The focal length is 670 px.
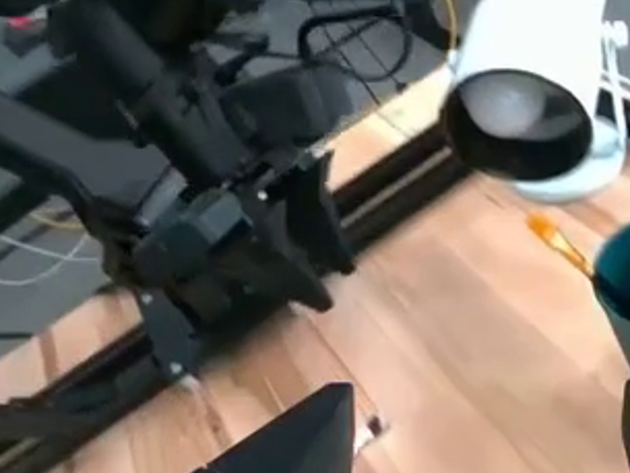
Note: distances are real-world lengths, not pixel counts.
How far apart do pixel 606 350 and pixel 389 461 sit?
161 mm

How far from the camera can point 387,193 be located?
0.613 metres

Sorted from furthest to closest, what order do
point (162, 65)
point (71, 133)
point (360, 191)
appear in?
point (360, 191), point (71, 133), point (162, 65)

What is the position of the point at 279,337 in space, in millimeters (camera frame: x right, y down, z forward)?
(-27, 84, 559)

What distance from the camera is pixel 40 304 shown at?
2394 mm

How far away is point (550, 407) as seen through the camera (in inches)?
15.68

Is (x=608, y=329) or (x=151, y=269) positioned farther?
(x=608, y=329)

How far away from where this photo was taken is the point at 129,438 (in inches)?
21.79

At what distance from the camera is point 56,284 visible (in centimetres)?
243.7

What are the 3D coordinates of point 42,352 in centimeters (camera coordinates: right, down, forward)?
(-25.7, 11.3, 69.0)

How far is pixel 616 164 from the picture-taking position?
514 mm

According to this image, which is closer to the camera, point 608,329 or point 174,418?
point 608,329

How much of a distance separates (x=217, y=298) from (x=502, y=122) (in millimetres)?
267

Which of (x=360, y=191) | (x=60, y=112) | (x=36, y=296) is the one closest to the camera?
(x=360, y=191)

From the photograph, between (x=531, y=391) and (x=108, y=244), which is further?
(x=108, y=244)

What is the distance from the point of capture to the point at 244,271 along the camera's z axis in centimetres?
39.3

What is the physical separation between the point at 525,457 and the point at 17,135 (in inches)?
15.93

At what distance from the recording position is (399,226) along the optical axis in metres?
0.595

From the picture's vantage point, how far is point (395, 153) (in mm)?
639

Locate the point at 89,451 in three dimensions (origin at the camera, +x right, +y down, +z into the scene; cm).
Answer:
(-17.8, 17.4, 56.3)

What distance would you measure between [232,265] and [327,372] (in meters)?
0.156

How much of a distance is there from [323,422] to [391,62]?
263.6 centimetres

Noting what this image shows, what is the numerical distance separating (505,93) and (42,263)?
7.858ft
